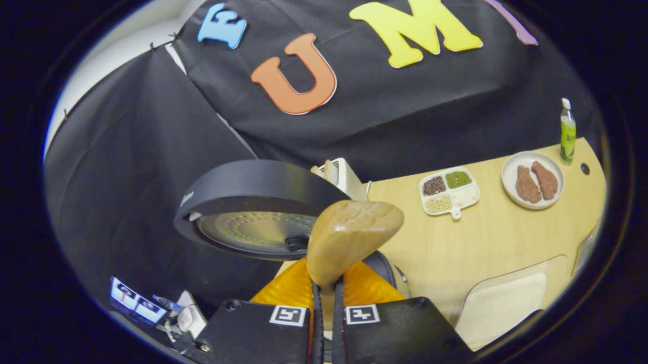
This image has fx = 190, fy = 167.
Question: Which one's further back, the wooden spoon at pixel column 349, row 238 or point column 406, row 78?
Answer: Point column 406, row 78.

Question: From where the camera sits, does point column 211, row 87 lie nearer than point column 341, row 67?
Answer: No.

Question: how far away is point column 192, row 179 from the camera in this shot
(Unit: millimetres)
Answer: Approximately 886 millimetres.

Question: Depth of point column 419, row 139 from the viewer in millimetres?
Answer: Approximately 599 millimetres.

